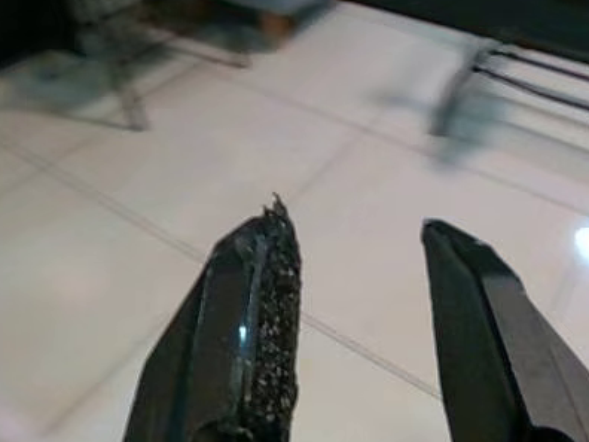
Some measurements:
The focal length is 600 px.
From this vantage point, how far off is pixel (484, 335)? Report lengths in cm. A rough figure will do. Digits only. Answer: 8
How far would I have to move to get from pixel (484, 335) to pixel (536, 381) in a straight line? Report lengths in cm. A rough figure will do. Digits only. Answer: 1
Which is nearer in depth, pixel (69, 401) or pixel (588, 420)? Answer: pixel (588, 420)
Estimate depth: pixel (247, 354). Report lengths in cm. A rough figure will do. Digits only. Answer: 8
